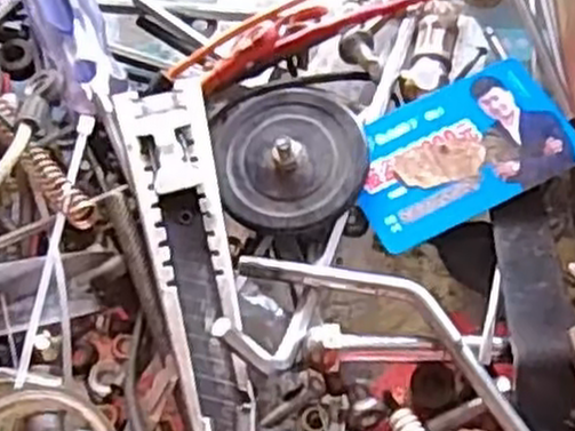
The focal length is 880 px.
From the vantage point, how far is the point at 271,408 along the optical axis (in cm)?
30.3

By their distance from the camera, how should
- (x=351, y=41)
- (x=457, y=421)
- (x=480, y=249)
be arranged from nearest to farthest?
(x=457, y=421) < (x=480, y=249) < (x=351, y=41)

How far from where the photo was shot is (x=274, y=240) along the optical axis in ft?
1.052

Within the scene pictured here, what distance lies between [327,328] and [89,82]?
0.136 m

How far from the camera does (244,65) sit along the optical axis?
34.4cm

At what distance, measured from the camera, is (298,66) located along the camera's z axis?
367 mm

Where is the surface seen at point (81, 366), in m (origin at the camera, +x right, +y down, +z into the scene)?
(-0.072, 0.053, 0.312)

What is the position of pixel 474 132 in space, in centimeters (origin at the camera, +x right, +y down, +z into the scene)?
(7.1, -3.2, 32.8)

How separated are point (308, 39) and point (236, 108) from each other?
4.5 cm

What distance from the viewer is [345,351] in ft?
0.953

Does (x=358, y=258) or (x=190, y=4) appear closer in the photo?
(x=358, y=258)

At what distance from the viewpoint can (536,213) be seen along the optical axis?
0.318m

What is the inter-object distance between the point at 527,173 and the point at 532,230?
22 mm

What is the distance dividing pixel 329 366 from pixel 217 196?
0.073 meters

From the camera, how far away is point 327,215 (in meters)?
0.313

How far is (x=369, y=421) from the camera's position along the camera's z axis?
29.9cm

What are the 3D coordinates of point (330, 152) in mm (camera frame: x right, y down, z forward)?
(16, -23, 320)

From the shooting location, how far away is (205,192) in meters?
0.313

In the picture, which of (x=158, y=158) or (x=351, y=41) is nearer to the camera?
(x=158, y=158)

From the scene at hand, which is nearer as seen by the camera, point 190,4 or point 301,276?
point 301,276

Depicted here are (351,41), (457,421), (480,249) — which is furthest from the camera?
(351,41)

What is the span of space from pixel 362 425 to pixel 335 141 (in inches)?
3.99
